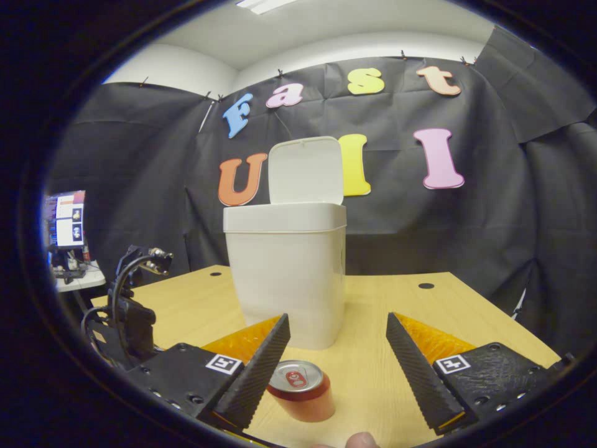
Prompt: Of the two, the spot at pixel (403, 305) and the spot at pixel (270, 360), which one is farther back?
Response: the spot at pixel (403, 305)

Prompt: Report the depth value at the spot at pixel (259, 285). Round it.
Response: 12 inches

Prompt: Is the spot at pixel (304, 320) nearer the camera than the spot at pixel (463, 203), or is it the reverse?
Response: the spot at pixel (304, 320)

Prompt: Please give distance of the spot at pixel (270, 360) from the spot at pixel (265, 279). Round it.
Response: 9 inches

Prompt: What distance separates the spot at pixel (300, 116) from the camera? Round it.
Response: 34 inches

